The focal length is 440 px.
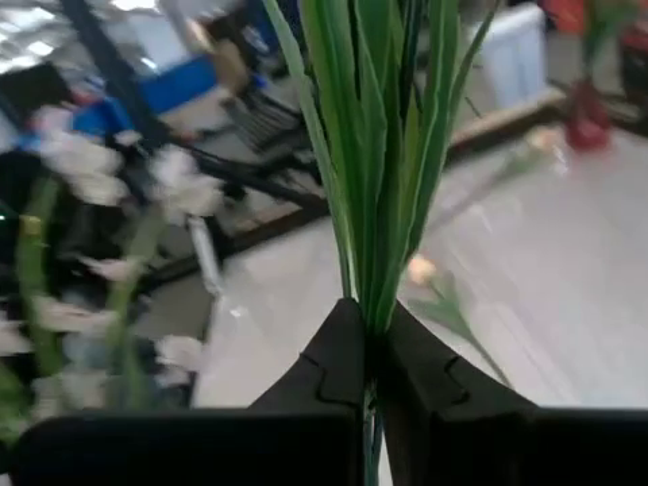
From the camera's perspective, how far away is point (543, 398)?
38.1 centimetres

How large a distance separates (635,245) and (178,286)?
753 millimetres

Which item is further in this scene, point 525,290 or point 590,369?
point 525,290

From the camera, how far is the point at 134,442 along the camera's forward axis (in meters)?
0.03

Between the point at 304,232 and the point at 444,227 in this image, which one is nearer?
the point at 444,227

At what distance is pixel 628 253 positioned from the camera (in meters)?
0.48

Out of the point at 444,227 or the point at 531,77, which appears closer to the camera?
the point at 444,227

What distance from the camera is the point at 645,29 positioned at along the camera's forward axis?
2347 mm

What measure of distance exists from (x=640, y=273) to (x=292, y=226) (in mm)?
583

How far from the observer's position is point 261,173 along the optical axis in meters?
1.14

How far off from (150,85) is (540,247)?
86.82 inches

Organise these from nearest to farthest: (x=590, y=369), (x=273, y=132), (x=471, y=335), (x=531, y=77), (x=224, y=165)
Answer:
1. (x=590, y=369)
2. (x=471, y=335)
3. (x=224, y=165)
4. (x=273, y=132)
5. (x=531, y=77)

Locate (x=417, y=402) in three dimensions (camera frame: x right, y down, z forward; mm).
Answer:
(14, 24, 65)

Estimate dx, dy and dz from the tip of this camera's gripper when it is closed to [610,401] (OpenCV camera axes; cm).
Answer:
(22.6, 11.3, 24.7)

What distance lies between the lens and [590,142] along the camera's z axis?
681 millimetres

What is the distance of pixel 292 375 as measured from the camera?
0.07 metres

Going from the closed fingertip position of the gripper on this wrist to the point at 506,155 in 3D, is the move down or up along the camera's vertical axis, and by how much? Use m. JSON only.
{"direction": "up", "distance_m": 0.174}

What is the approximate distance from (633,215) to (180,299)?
0.73 meters

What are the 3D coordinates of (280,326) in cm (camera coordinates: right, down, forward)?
(-6.3, 12.0, 63.1)

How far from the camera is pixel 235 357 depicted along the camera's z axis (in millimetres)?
610

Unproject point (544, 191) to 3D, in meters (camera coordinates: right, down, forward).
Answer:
(0.329, -0.078, 0.643)

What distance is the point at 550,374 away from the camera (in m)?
0.40

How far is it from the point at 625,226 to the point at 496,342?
0.749ft

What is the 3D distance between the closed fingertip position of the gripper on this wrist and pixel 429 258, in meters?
0.53

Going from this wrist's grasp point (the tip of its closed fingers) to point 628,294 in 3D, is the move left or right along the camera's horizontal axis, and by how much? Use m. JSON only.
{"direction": "right", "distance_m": 0.296}

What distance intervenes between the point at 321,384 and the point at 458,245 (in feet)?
1.93

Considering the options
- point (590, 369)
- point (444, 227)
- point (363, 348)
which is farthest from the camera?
point (444, 227)
